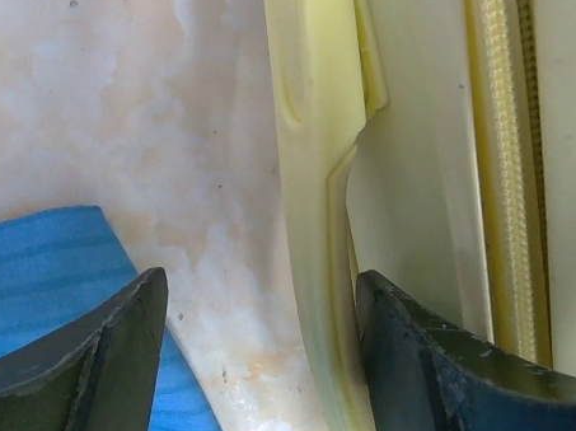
Q1. If a crop box centered on the zip at x=501, y=104 were slid until it was centered on the pale yellow handle at x=319, y=168, would it slide right or left?
A1. Left

Q2. On which side should I place a label so it stays clear of the zip at x=501, y=104, left or right?
A2. Left

